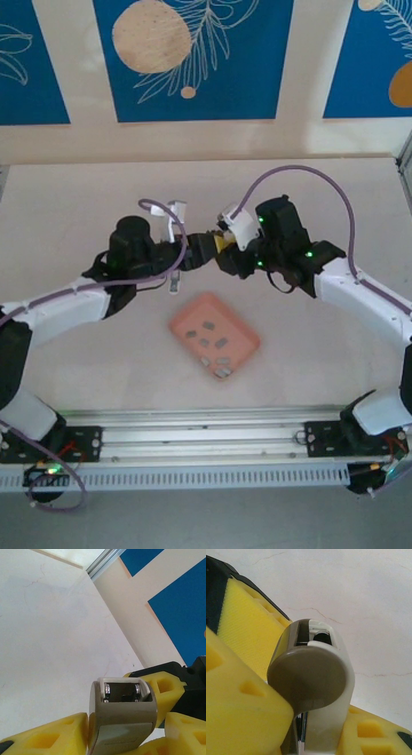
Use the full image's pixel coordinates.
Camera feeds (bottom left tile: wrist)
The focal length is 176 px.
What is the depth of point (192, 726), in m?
0.074
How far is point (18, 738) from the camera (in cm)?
6.6
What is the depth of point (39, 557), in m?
0.487
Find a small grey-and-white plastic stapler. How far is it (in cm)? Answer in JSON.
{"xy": [122, 721], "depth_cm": 7.3}
